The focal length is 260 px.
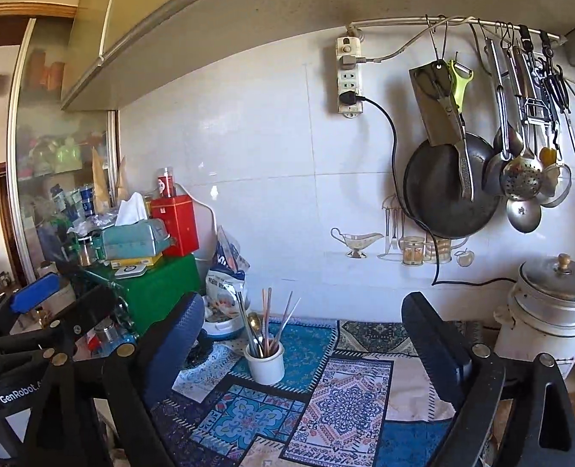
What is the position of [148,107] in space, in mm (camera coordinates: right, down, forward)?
(-539, -473, 820)

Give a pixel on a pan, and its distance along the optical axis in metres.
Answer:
[449,195], 0.449 metres

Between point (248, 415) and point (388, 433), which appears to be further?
point (248, 415)

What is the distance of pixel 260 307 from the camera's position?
0.83 meters

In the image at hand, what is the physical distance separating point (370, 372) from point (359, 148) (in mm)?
544

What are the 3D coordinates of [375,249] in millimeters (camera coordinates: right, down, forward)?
(217, 41, 625)

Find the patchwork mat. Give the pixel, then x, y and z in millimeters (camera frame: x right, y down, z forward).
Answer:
(343, 412), at (112, 382, 455)

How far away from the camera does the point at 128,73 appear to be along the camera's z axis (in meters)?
0.58

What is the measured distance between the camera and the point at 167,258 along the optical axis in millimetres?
784

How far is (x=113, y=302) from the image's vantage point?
0.13m

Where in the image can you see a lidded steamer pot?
(552,306)

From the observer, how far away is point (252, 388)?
1.810 ft

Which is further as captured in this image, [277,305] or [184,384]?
[277,305]

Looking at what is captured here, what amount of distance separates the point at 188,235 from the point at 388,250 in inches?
23.76

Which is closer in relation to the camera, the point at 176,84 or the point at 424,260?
the point at 424,260

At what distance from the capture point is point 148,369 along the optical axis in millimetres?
74

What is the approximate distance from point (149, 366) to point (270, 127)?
66.1cm

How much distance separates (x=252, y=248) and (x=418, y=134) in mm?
550

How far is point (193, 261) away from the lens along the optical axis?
808 millimetres

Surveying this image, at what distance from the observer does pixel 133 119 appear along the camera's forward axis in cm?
87.2

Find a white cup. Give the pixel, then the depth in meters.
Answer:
(265, 363), 0.536 meters
